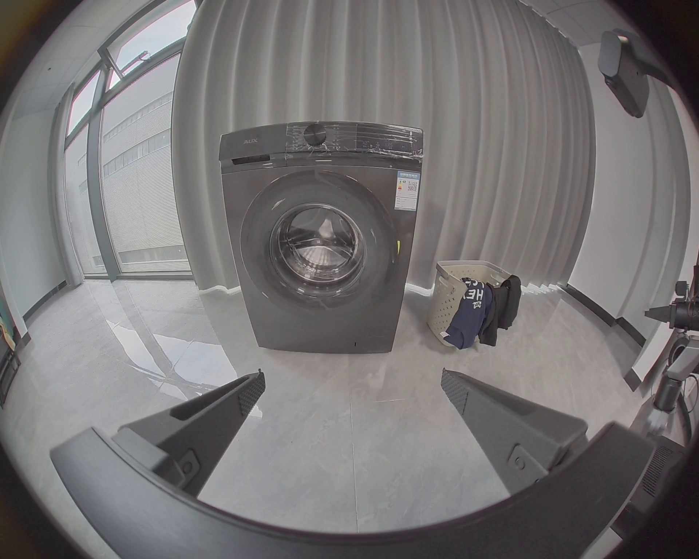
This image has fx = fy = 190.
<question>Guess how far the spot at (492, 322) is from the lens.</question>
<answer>68 centimeters</answer>
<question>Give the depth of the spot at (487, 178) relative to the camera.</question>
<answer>98 centimeters</answer>
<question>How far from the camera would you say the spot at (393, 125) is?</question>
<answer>42 centimeters</answer>
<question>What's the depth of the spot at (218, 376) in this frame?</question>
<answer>63 centimeters</answer>
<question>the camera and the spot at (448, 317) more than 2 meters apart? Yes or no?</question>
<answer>no</answer>
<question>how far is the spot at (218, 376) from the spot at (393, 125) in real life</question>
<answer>107 centimeters</answer>
